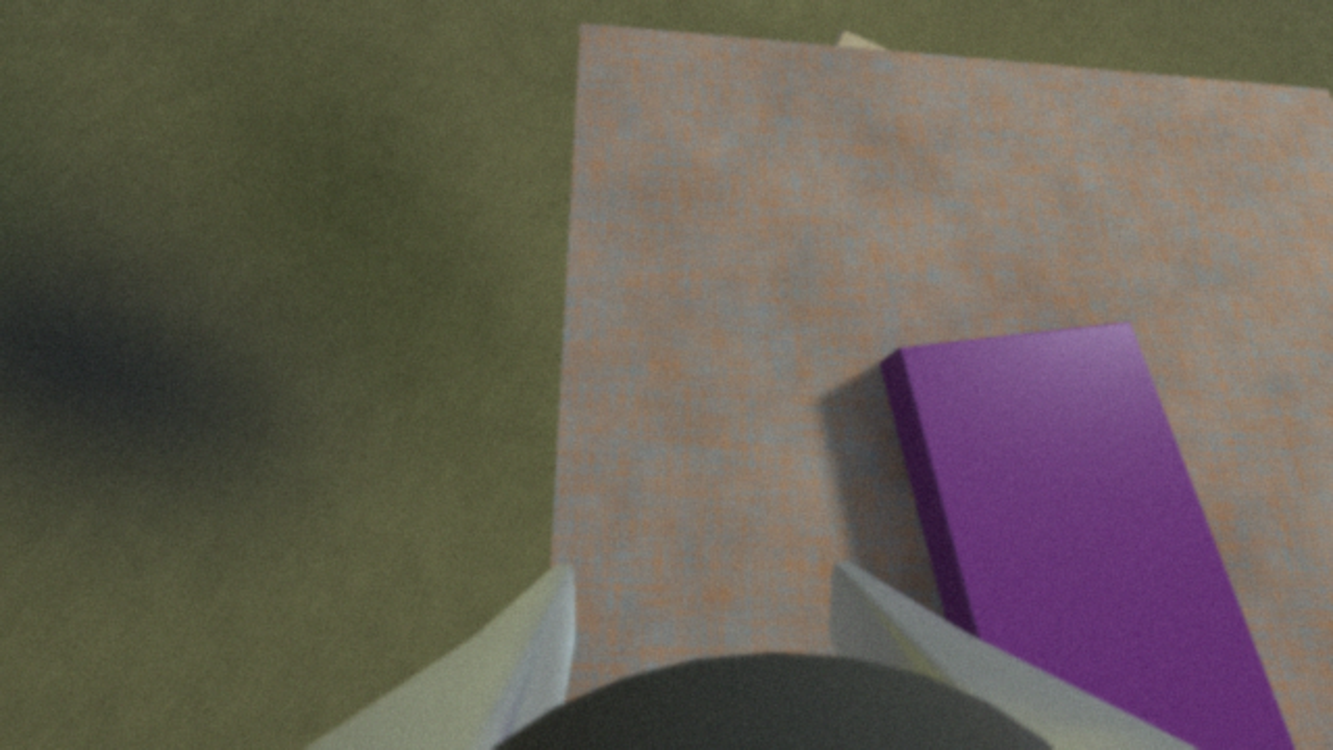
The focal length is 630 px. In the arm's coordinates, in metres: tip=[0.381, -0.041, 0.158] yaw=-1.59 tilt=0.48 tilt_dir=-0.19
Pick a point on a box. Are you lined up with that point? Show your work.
Box: pixel (1077, 528)
Spot straight below the gripper: (652, 588)
Error right in the picture ≈ 0.172 m
Error up in the picture ≈ 0.022 m
Picture right, in the arm's axes = (cos(yaw), sin(yaw)) = (cos(-1.59), sin(-1.59)) = (-0.019, -1.000)
Picture up, in the arm's axes = (-sin(yaw), cos(yaw)) = (1.000, -0.019)
Move = error right × picture right + error up × picture up = 0.172 × (-0.019, -1.000) + 0.022 × (1.000, -0.019) = (0.019, -0.172) m
New position = tip + move = (0.381, -0.041) + (0.019, -0.172) = (0.400, -0.213) m
Length of the move = √(0.019² + (-0.172)²) = 0.173 m
Lined up (within 0.02 m)? 0.173 ≥ 0.02, so no
